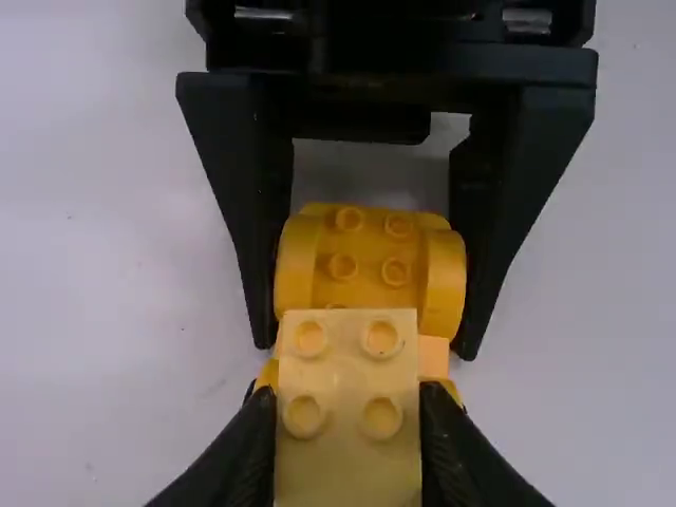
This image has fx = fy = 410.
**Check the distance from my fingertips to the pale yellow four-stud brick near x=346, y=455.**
0.5 in.

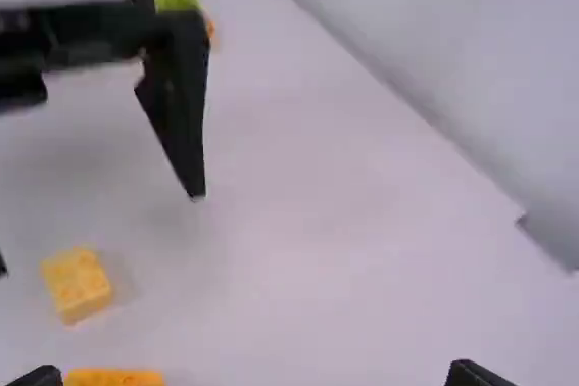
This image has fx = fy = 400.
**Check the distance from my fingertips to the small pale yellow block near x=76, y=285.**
7.1 in.

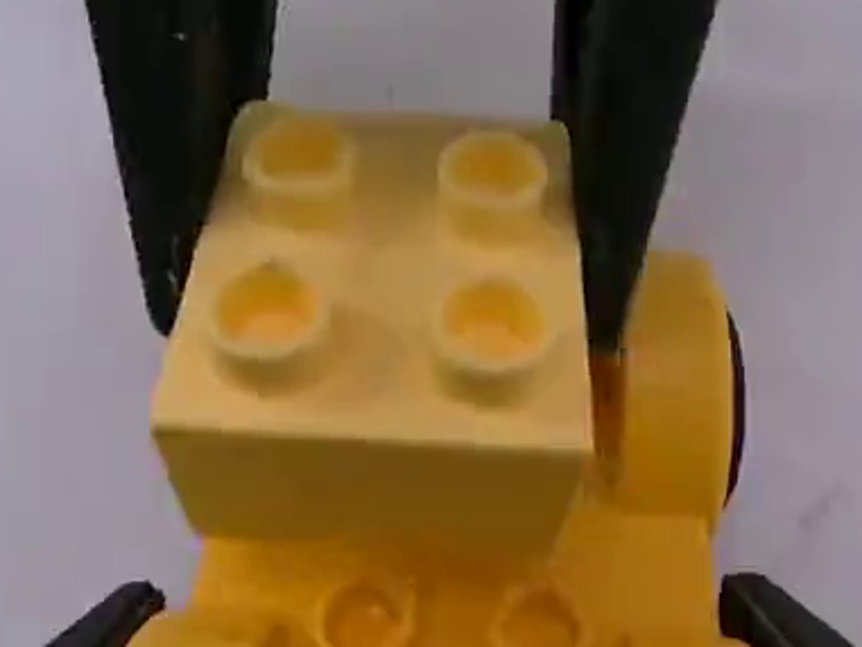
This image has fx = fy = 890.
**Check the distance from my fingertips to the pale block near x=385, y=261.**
1.7 in.

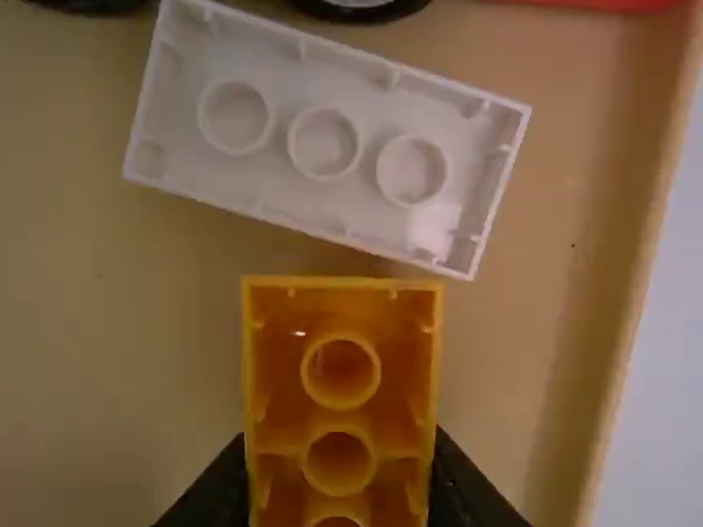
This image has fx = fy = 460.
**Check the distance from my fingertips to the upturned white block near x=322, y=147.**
2.4 in.

